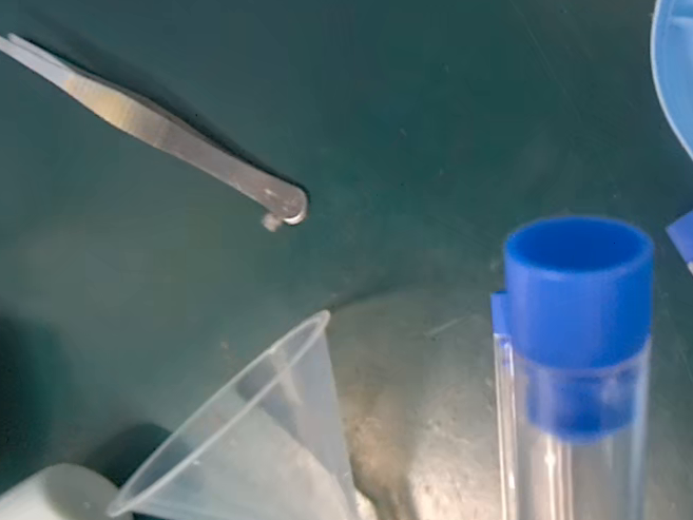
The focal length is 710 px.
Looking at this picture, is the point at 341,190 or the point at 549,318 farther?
the point at 341,190

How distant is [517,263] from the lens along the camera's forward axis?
72 mm

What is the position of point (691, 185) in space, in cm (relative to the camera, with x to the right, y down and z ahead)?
(8.9, -1.8, 16.9)

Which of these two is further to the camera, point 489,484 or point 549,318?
point 489,484

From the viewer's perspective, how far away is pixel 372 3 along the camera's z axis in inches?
8.29

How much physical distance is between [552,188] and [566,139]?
13 millimetres

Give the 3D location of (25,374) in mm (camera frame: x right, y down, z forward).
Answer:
(-95, 32, 274)

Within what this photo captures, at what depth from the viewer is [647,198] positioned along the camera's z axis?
17.5 centimetres

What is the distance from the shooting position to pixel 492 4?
0.193 meters

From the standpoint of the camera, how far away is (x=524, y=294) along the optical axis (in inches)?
2.82

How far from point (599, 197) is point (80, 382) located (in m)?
0.174

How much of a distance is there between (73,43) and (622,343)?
0.236m

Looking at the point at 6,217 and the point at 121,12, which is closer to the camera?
the point at 121,12

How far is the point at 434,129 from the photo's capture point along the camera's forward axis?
0.203 metres

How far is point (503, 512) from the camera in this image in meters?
0.198

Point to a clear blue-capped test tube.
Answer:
(580, 484)

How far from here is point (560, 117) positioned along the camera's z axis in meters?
0.185

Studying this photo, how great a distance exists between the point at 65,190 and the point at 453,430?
146 mm
